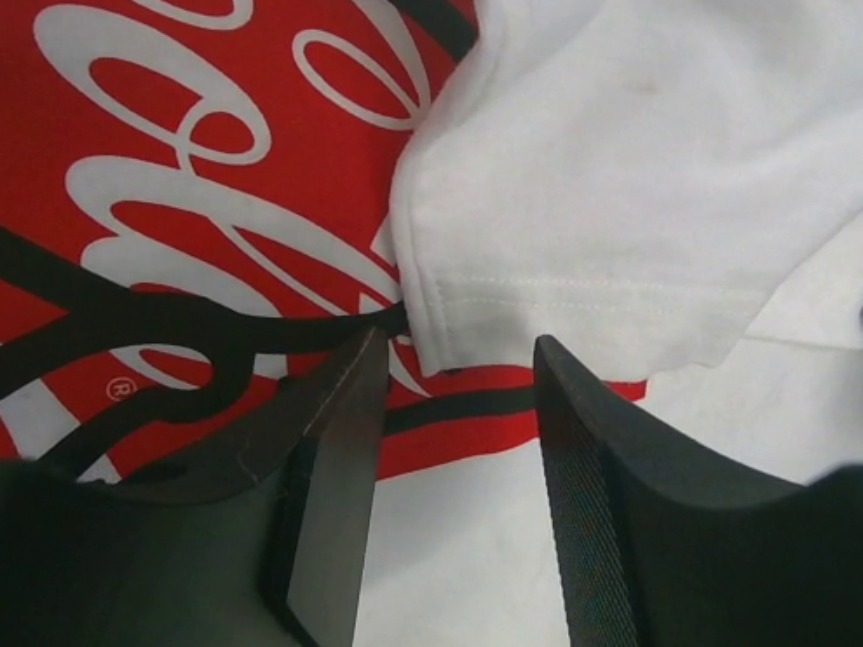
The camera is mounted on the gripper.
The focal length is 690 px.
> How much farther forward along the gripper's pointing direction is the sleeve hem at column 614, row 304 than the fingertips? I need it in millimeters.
Approx. 16 millimeters.
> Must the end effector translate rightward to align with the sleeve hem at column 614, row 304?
yes
